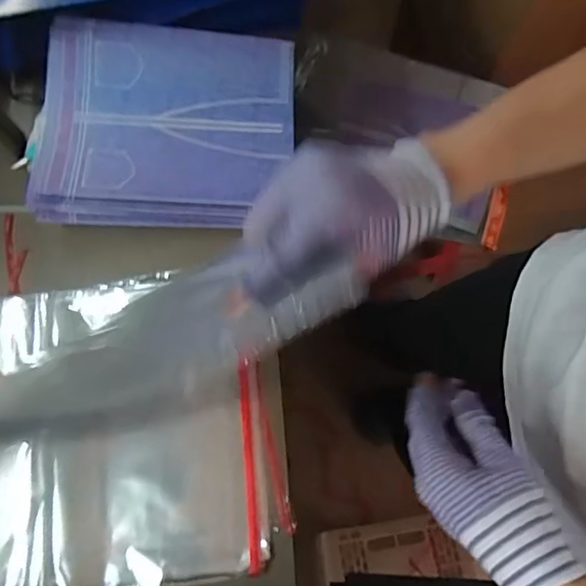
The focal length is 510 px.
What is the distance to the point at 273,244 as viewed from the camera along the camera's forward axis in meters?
0.271

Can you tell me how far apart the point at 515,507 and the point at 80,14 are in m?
0.660

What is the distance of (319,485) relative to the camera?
1.232m

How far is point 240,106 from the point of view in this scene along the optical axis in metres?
0.612

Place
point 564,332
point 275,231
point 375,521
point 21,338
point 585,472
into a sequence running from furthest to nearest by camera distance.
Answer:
point 375,521 → point 21,338 → point 564,332 → point 585,472 → point 275,231

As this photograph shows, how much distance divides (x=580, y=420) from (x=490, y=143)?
20.4cm

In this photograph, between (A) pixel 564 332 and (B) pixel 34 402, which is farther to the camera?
(B) pixel 34 402

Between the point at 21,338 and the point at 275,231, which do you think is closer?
the point at 275,231

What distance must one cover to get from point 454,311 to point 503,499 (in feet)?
2.735

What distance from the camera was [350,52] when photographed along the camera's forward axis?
93.1 centimetres

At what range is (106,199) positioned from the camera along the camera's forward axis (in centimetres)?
55.2

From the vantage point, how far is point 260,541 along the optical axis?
518mm

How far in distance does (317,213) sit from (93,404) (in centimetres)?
38.8

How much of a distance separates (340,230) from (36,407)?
406 mm

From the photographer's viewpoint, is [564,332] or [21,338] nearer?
[564,332]

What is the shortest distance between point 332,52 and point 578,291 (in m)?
0.709

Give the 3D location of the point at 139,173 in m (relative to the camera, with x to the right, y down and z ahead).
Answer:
(-0.173, -0.135, 0.565)

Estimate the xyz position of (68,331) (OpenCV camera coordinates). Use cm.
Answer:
(-24.5, 4.2, 55.0)

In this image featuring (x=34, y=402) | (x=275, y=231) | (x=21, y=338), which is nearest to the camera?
(x=275, y=231)

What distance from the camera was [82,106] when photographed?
58.0 centimetres

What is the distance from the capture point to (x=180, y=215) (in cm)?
57.0

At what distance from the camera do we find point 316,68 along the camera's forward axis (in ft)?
3.110

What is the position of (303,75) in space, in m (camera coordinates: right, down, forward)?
(0.019, -0.429, 0.986)
